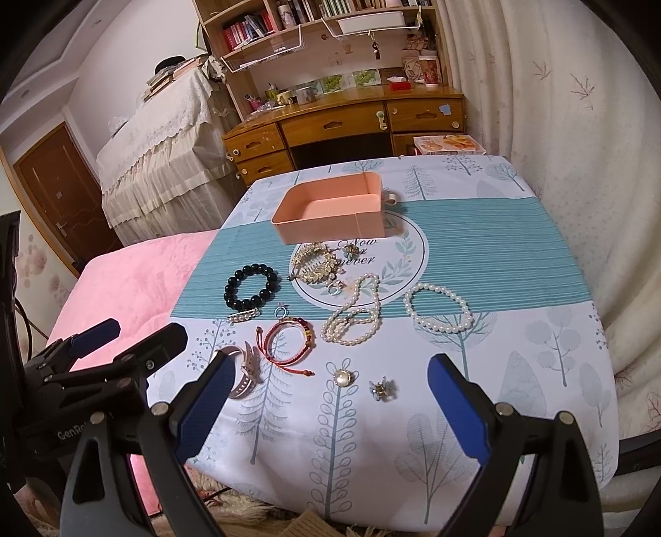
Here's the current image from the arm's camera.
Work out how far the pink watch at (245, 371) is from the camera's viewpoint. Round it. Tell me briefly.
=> 27cm or so.
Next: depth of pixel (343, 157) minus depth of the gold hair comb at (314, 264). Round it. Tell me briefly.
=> About 81cm further away.
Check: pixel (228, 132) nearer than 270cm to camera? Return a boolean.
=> True
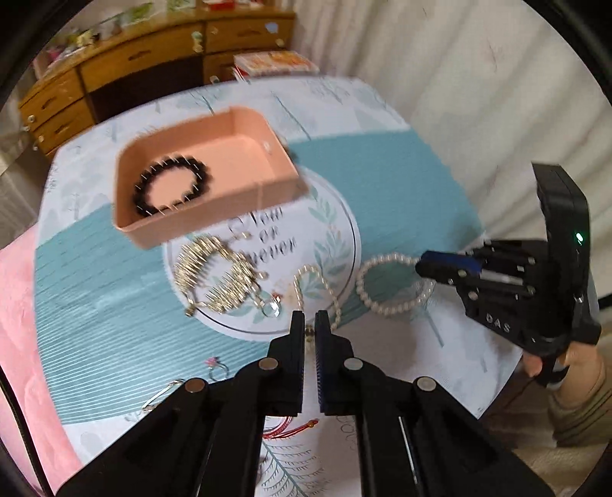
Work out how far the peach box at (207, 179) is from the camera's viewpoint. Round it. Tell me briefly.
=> 24cm or so.
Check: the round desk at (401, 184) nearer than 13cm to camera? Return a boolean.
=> False
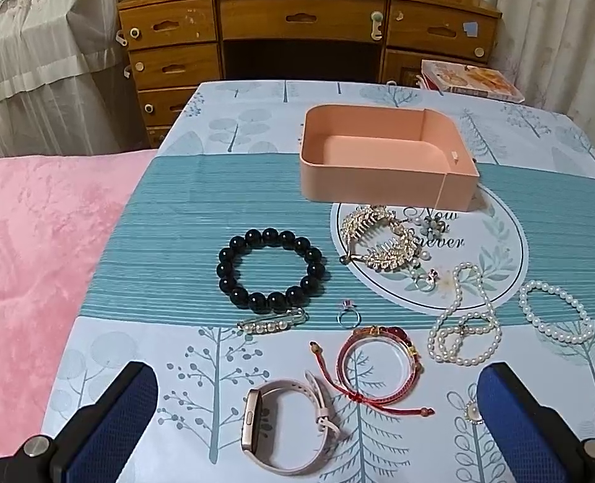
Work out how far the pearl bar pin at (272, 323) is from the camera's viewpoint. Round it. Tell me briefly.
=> 29cm or so.
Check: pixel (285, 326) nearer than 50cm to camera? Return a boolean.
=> True
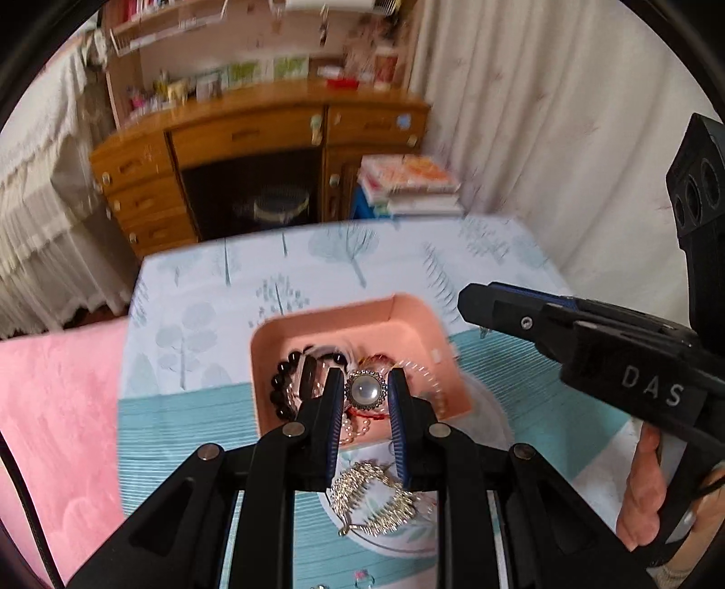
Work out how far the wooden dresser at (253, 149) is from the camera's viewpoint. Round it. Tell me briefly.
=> 73cm or so.
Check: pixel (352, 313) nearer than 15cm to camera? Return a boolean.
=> False
